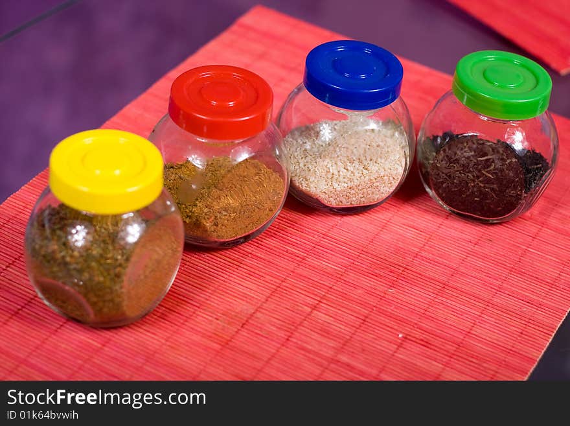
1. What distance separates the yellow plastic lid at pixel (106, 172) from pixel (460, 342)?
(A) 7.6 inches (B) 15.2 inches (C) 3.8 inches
A
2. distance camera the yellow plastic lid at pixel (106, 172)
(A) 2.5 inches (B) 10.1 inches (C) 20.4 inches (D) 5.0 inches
C
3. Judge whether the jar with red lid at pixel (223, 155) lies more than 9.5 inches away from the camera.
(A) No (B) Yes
B
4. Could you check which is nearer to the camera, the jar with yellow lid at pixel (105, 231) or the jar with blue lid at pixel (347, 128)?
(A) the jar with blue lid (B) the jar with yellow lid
B
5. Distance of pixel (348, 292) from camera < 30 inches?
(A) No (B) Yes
B
